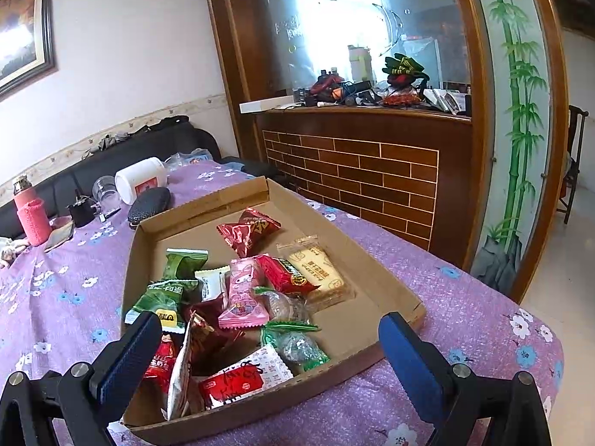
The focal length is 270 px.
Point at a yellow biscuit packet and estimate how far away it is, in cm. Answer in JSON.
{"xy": [306, 252], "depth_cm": 26.8}
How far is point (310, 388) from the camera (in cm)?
13.8
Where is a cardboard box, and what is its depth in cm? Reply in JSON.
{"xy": [346, 336], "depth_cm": 18.5}
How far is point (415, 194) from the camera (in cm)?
77.5
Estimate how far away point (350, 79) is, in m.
0.976
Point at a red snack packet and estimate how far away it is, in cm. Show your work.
Location: (282, 274)
Edge pixels: (273, 286), (292, 264)
Span in pixels = √((292 - 273)² + (286 - 264)²) = 29 px
True span ≈ 2.5 cm
Distance from the camera = focal length · true span / span in pixels = 270 · 2.5 / 29 = 23.3 cm
